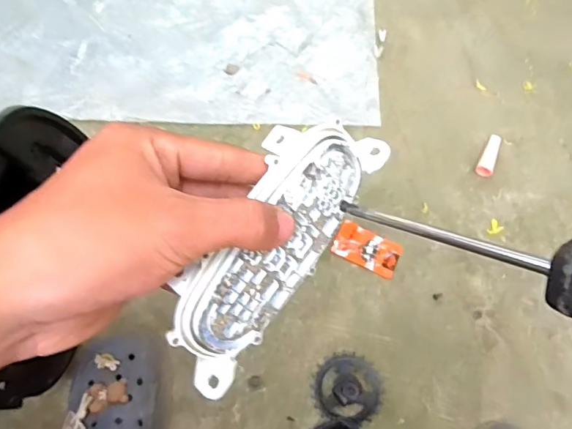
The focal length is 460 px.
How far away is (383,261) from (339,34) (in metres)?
0.395

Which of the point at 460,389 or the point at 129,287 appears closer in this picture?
the point at 129,287

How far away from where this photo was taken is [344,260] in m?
0.632

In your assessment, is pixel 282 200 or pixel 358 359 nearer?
pixel 282 200

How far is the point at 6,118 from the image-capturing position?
442mm

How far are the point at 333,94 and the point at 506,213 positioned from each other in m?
0.311

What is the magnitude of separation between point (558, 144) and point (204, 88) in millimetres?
547

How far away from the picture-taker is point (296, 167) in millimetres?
215

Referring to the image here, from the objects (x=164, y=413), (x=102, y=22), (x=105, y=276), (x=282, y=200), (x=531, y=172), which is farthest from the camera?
(x=102, y=22)

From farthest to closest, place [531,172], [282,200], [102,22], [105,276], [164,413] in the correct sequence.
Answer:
[102,22] > [531,172] > [164,413] > [282,200] > [105,276]

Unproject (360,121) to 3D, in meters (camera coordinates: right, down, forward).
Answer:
(0.114, -0.141, 0.706)

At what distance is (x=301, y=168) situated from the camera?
215mm

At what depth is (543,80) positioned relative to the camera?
0.722 m

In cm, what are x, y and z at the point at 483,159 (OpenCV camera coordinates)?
(28.9, -8.0, 67.4)

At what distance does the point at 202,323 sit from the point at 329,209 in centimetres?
8.2

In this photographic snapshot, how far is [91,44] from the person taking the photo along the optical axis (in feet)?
2.522

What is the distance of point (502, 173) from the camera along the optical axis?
0.674 meters

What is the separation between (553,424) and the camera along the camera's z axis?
557 mm

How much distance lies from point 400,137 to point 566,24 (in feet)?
1.158

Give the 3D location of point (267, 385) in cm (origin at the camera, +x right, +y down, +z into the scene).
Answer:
(-2.3, 21.4, 58.0)

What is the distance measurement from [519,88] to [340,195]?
2.042 feet

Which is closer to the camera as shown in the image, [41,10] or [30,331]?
[30,331]

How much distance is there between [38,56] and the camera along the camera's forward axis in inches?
30.00
